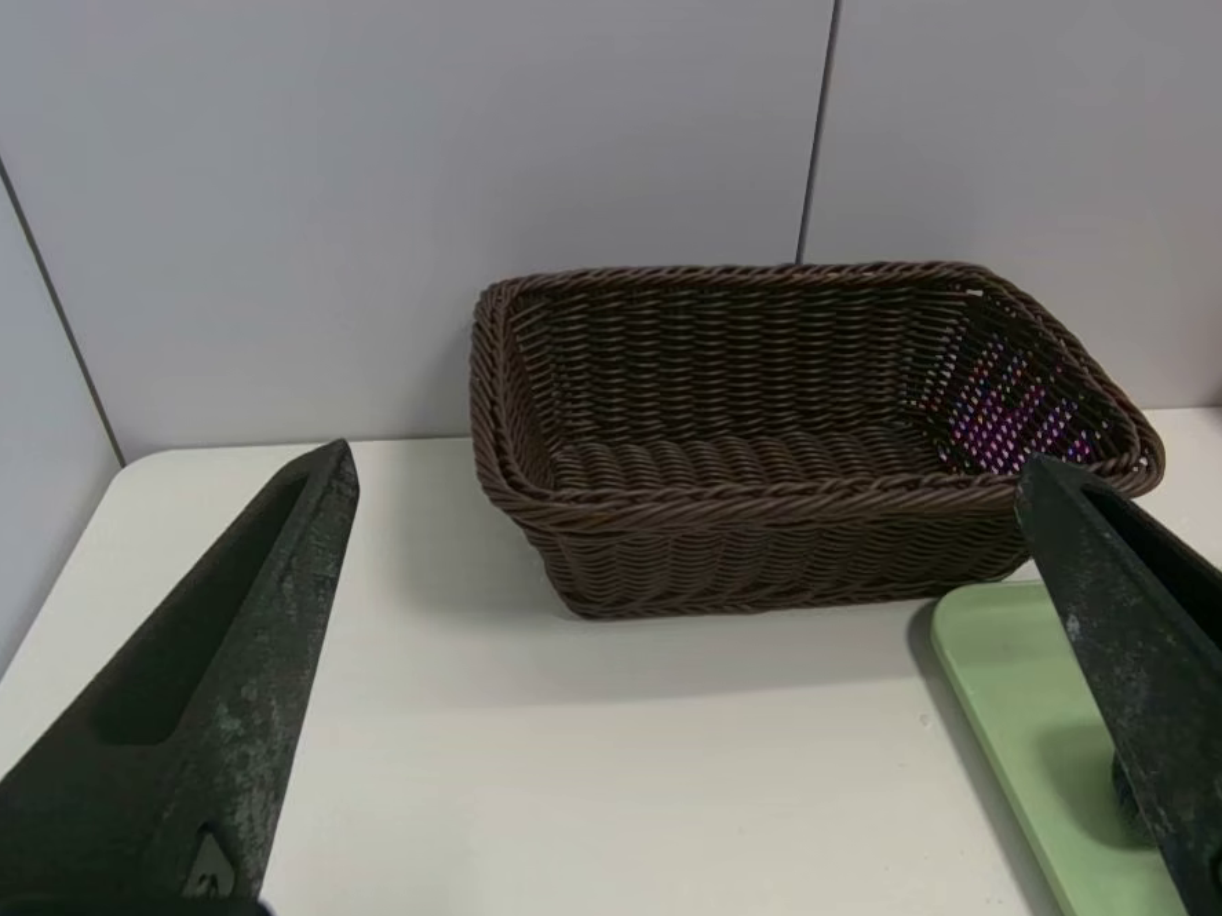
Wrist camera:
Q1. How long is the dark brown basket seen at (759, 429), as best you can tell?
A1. about 29.3 centimetres

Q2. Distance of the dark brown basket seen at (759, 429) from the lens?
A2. about 53.5 centimetres

